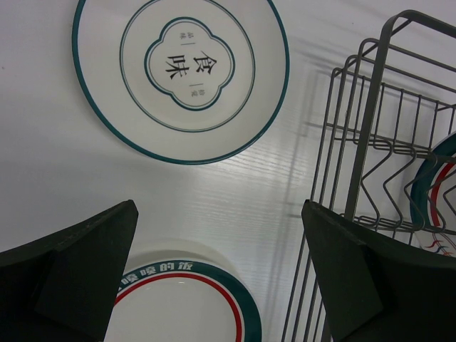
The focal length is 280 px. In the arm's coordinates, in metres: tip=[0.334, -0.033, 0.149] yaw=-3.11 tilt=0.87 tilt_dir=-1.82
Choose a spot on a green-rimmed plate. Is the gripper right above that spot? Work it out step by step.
Green-rimmed plate: at (184, 78)
Spot straight below the gripper: (180, 184)
Offset right in the image ≈ 0.004 m
Offset up in the image ≈ 0.105 m
Image right, in the arm's axes = (cos(yaw), sin(yaw)) = (cos(-3.11), sin(-3.11)) = (-1.000, -0.032)
Image up, in the arm's axes = (-sin(yaw), cos(yaw)) = (0.032, -1.000)
Move = offset right × image right + offset up × image up = 0.004 × (-1.000, -0.032) + 0.105 × (0.032, -1.000) = (-0.001, -0.105) m
Goal = tip + move = (0.334, -0.033) + (-0.001, -0.105) = (0.333, -0.138) m
Distance to move = √((-0.001)² + (-0.105)²) = 0.105 m
Lined up (within 0.02 m)? 0.105 ≥ 0.02, so no
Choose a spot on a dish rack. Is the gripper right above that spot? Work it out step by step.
Dish rack: at (390, 110)
Spot straight below the gripper: (180, 184)
Offset right in the image ≈ 0.267 m
Offset up in the image ≈ 0.085 m
Image right, in the arm's axes = (cos(yaw), sin(yaw)) = (cos(-3.11), sin(-3.11)) = (-1.000, -0.032)
Image up, in the arm's axes = (-sin(yaw), cos(yaw)) = (0.032, -1.000)
Move = offset right × image right + offset up × image up = 0.267 × (-1.000, -0.032) + 0.085 × (0.032, -1.000) = (-0.264, -0.094) m
Goal = tip + move = (0.334, -0.033) + (-0.264, -0.094) = (0.070, -0.127) m
Distance to move = √((-0.264)² + (-0.094)²) = 0.280 m
Lined up (within 0.02 m)? 0.280 ≥ 0.02, so no
